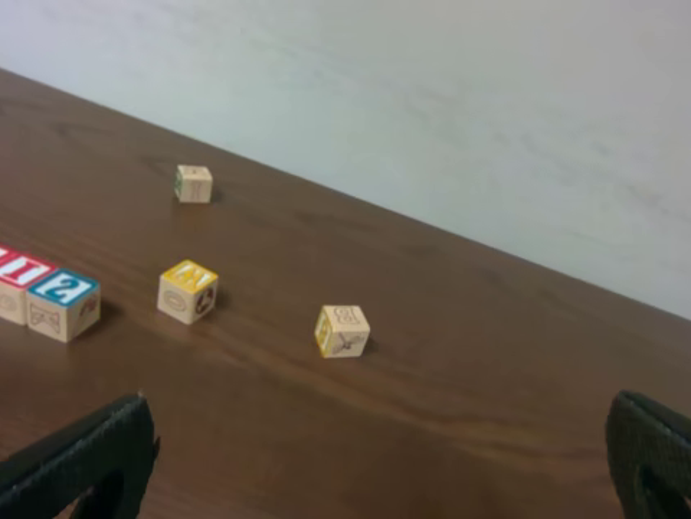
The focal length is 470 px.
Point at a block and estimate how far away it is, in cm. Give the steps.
Location: (186, 297)
Opposite edges: (160, 278), (214, 305)
Apparent span = sqrt((214 - 160)^2 + (305 - 278)^2) = 60 px
Actual span ≈ 4.3 cm
Distance = focal length * actual span / apparent span = 470 * 4.3 / 60 = 33.7 cm
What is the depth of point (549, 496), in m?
0.312
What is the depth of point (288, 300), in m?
0.402
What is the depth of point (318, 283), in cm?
43.7
